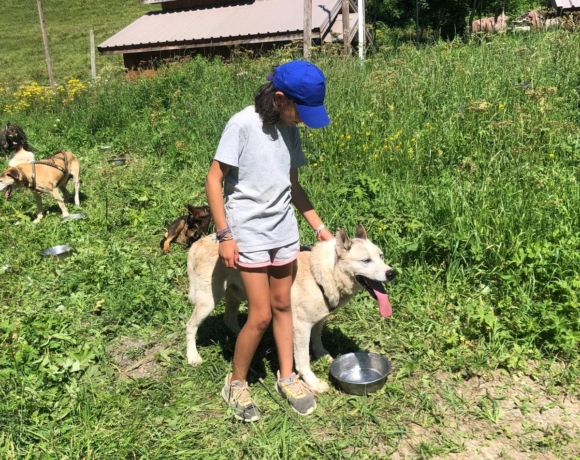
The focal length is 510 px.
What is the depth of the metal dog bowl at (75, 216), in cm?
728.1
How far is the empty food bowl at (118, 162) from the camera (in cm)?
944.5
